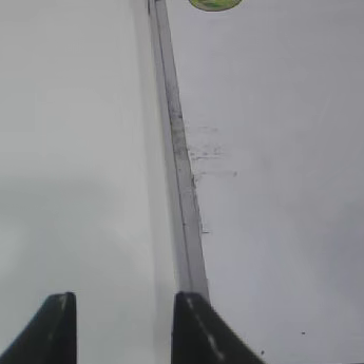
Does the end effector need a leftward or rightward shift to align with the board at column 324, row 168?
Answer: Right
